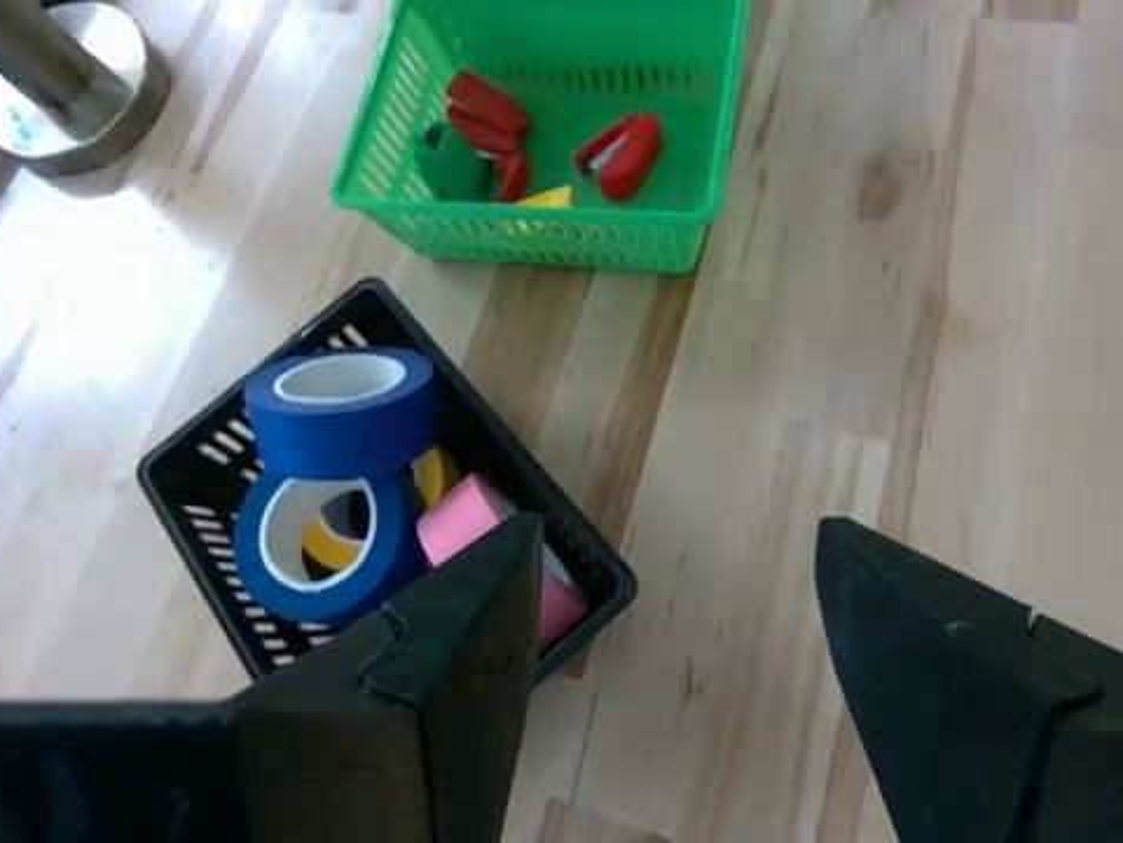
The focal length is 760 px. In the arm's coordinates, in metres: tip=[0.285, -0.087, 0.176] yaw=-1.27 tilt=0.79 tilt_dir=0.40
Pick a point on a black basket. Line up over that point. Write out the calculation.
Black basket: at (197, 471)
Going straight down, the gripper lands at: (687, 692)
Offset right in the image: about -0.180 m
Offset up in the image: about 0.077 m
Image right, in the arm's axes = (cos(yaw), sin(yaw)) = (cos(-1.27), sin(-1.27)) = (0.296, -0.955)
Image up, in the arm's axes = (-sin(yaw), cos(yaw)) = (0.955, 0.296)
Move = offset right * image right + offset up * image up = -0.180 * (0.296, -0.955) + 0.077 * (0.955, 0.296) = (0.020, 0.195) m
Target = tip + move = (0.285, -0.087) + (0.020, 0.195) = (0.305, 0.108) m
Length of the move = sqrt(0.020^2 + 0.195^2) = 0.196 m
Lined up already (within 0.02 m)? 0.196 >= 0.02, so no
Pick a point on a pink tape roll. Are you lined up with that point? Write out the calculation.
Pink tape roll: at (473, 506)
Going straight down, the gripper lands at: (687, 692)
Offset right in the image: about -0.066 m
Offset up in the image: about 0.052 m
Image right, in the arm's axes = (cos(yaw), sin(yaw)) = (cos(-1.27), sin(-1.27)) = (0.296, -0.955)
Image up, in the arm's axes = (-sin(yaw), cos(yaw)) = (0.955, 0.296)
Move = offset right * image right + offset up * image up = -0.066 * (0.296, -0.955) + 0.052 * (0.955, 0.296) = (0.030, 0.078) m
Target = tip + move = (0.285, -0.087) + (0.030, 0.078) = (0.315, -0.009) m
Length of the move = sqrt(0.030^2 + 0.078^2) = 0.084 m
Lined up (within 0.02 m)? 0.084 >= 0.02, so no
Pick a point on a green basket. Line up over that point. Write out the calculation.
Green basket: at (593, 59)
Going straight down, the gripper lands at: (687, 692)
Offset right in the image: about -0.031 m
Offset up in the image: about 0.271 m
Image right, in the arm's axes = (cos(yaw), sin(yaw)) = (cos(-1.27), sin(-1.27)) = (0.296, -0.955)
Image up, in the arm's axes = (-sin(yaw), cos(yaw)) = (0.955, 0.296)
Move = offset right * image right + offset up * image up = -0.031 * (0.296, -0.955) + 0.271 * (0.955, 0.296) = (0.250, 0.110) m
Target = tip + move = (0.285, -0.087) + (0.250, 0.110) = (0.535, 0.023) m
Length of the move = sqrt(0.250^2 + 0.110^2) = 0.273 m
Lined up already (within 0.02 m)? 0.273 >= 0.02, so no
